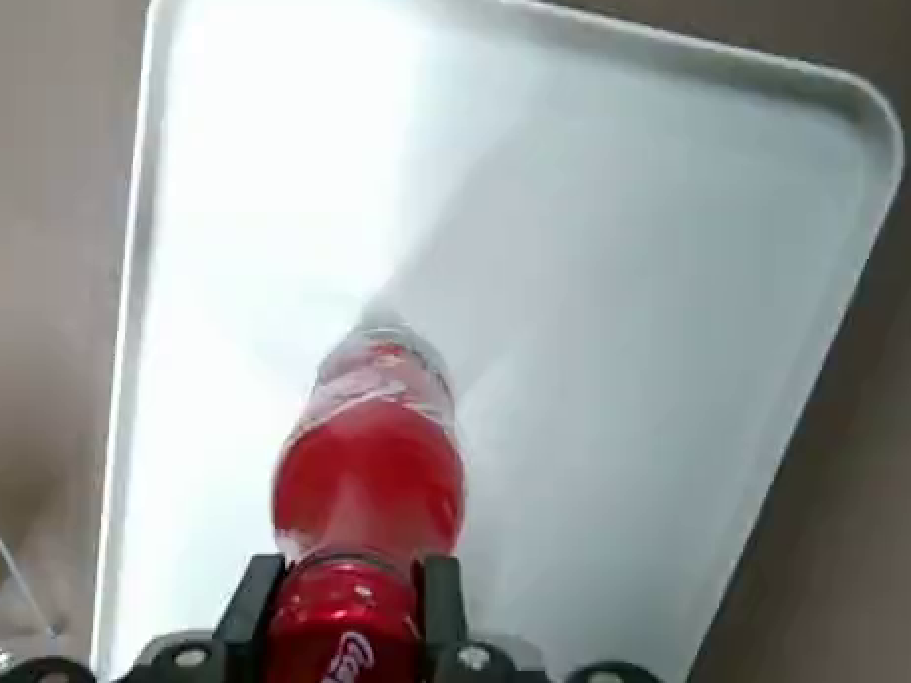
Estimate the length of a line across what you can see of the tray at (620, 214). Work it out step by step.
Actual span ≈ 27.4 cm
Edges: (124, 302), (818, 367)
Span in the image = √((818 − 124)² + (367 − 302)²) = 697 px
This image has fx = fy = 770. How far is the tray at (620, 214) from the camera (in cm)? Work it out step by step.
Distance = focal length × actual span / span in the image = 770 × 27.4 / 697 = 30.3 cm
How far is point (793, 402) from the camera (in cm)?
30.5
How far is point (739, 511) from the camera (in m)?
0.322
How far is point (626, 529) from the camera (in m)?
0.327
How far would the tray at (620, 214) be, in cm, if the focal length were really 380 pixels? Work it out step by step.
Distance = focal length × actual span / span in the image = 380 × 27.4 / 697 = 14.9 cm
